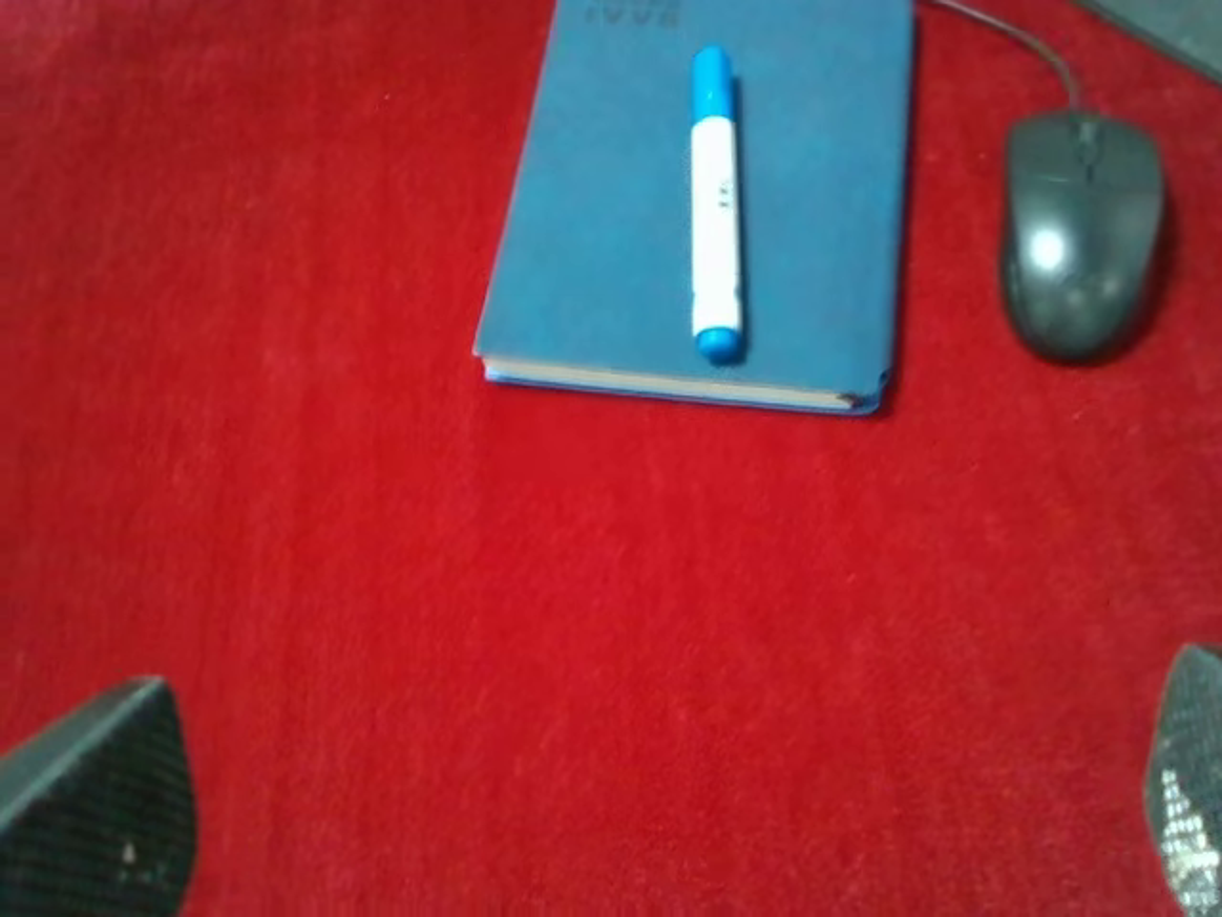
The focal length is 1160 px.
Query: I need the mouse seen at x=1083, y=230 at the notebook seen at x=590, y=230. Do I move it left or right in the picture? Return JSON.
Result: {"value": "left"}
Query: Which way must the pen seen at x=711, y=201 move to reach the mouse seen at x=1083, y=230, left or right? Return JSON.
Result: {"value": "right"}
